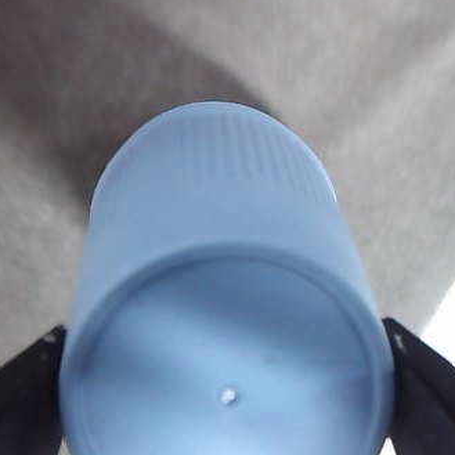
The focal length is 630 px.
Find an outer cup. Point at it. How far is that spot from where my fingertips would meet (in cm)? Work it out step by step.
Where the fingertips would meet: at (231, 342), depth ≈ 12.3 cm
Outer cup: at (226, 381), depth ≈ 10.4 cm
Ahead = object depth − fingertip depth = 10.4 − 12.3 = -1.9 cm
Right of the fingertips ≈ -0.1 cm
Down from the fingertips ≈ 0.2 cm
Distance = √(ahead² + right² + down²) = √((-1.9)² + (-0.1)² + 0.2²) = 1.9 cm
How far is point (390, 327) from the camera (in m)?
0.119
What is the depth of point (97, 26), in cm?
23.3
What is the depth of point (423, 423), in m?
0.097
